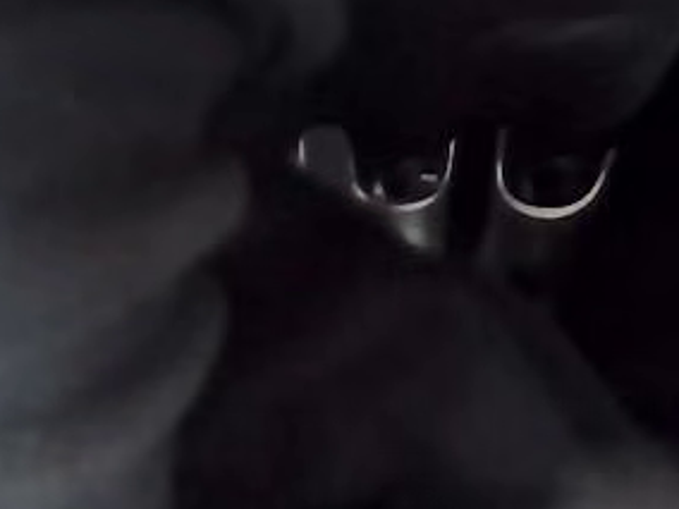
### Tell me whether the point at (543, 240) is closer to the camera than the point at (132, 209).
Nope

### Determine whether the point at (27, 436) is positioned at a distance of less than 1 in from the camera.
Nope

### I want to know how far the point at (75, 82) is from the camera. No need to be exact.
2 in

